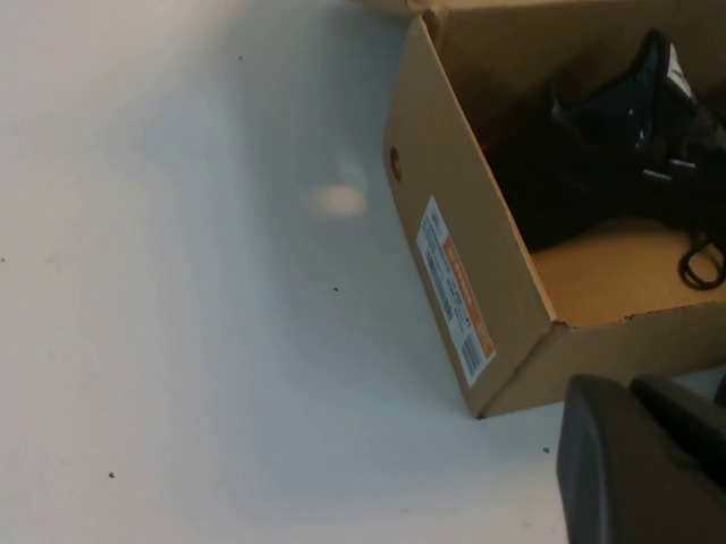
(1) What's the distance from my viewpoint to pixel x=267, y=48 (mm)?
Solution: 546 millimetres
(2) Can you tell how far pixel x=330, y=98 is from the camera (mm)?
Solution: 528 millimetres
(3) What's the camera's distance to pixel x=365, y=383 (mm)?
Solution: 408 millimetres
(4) How much more distant from the viewpoint is pixel x=551, y=73 than pixel x=410, y=466 (mm)?
Solution: 79 millimetres
(5) How far is it from pixel x=365, y=383 over to pixel x=388, y=496 (mm)?
Solution: 67 millimetres
(6) Depth of pixel x=388, y=496 from the viewer (mm)?
Solution: 376 millimetres
(7) Give an estimate of the distance between pixel x=91, y=441 and pixel x=330, y=98. [mm]
Solution: 302 millimetres
